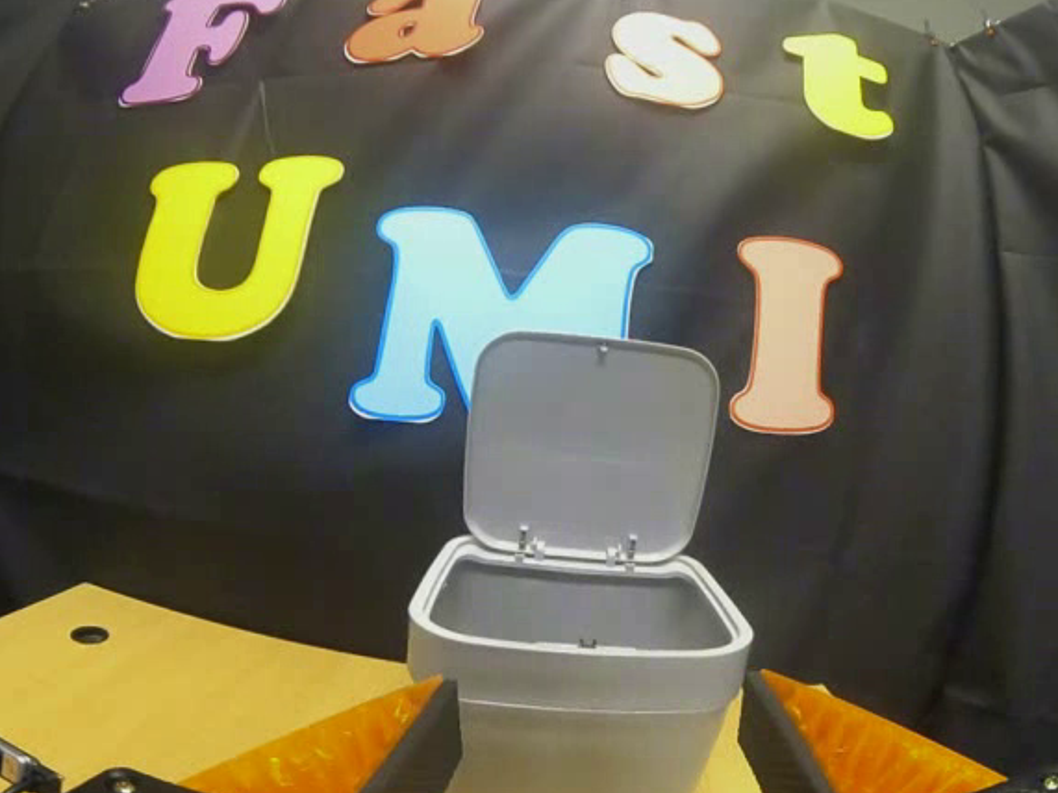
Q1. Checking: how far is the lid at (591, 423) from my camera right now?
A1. ~18.4 inches.

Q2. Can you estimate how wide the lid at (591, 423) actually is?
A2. ~7.9 inches.

